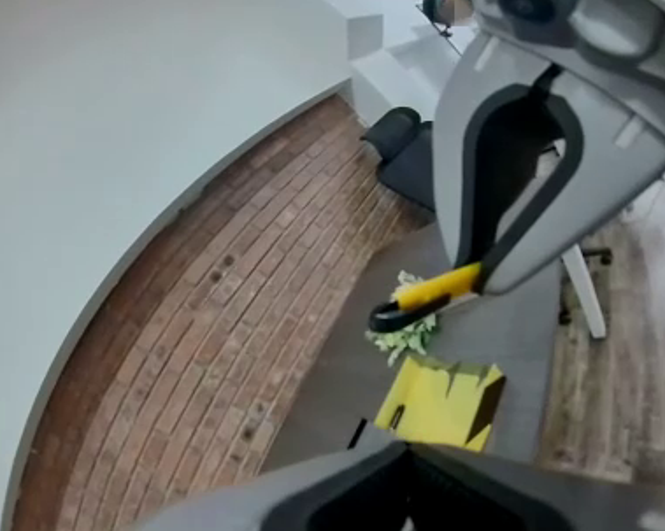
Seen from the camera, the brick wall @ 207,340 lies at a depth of 82 centimeters.
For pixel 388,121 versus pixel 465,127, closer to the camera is pixel 465,127.
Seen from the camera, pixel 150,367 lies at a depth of 72 centimeters.
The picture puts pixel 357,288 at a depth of 106 centimeters.
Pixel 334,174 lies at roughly 123 centimeters from the camera.
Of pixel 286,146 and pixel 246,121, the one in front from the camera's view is pixel 246,121.
